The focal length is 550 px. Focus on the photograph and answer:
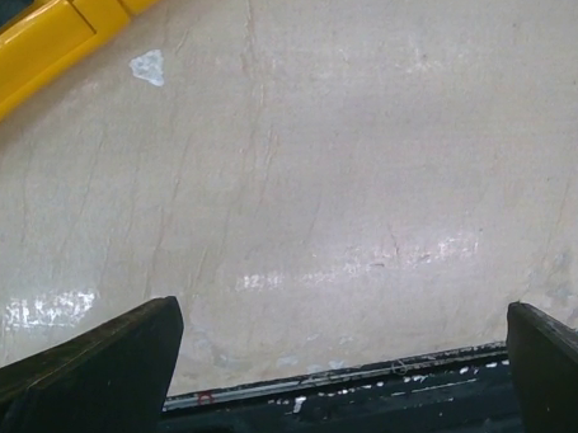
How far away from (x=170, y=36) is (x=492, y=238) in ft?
0.72

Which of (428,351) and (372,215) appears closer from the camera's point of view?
(372,215)

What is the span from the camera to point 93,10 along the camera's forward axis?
0.24 metres

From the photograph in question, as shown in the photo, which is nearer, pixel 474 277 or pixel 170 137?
pixel 170 137

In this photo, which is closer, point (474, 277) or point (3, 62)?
point (3, 62)

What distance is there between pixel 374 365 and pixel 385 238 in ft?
0.27

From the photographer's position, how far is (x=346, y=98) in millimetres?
303

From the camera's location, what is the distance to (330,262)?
1.049ft

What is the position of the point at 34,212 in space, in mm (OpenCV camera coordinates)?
(-123, -2, 289)

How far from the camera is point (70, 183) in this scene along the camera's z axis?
28.9cm

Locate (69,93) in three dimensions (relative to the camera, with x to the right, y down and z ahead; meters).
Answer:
(-0.104, -0.059, 0.281)

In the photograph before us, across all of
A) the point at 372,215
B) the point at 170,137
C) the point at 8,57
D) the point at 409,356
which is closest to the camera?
the point at 8,57

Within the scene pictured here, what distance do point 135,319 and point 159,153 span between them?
177 millimetres

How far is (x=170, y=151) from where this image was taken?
0.29 meters

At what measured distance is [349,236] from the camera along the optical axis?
319mm

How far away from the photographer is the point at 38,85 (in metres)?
0.25

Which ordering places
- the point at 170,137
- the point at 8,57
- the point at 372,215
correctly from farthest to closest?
the point at 372,215, the point at 170,137, the point at 8,57

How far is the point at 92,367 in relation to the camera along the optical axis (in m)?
0.10

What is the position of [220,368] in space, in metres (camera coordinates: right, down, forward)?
(-0.038, 0.088, 0.321)

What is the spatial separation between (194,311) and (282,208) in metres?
0.07

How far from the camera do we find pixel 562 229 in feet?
1.13

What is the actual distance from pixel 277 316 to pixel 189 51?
0.498 feet

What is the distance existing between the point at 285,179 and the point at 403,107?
0.261 ft
